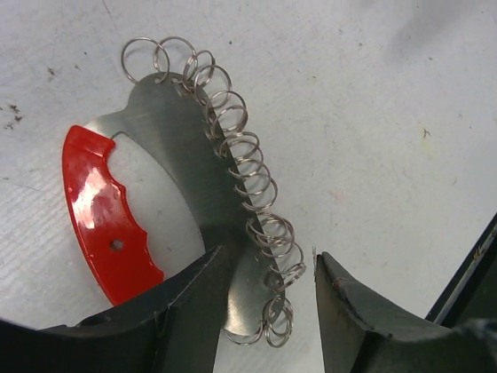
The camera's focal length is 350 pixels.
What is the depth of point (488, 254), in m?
0.310
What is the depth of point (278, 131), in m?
0.215
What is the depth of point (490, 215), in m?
0.310
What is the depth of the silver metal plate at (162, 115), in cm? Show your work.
Physical size: about 13.5 cm
Edge pixels: (129, 96), (269, 298)
Size in pixels = sqrt((269 - 129)^2 + (298 - 96)^2) = 246 px
Distance = focal length * physical size / size in pixels = 350 * 13.5 / 246 = 19.2 cm
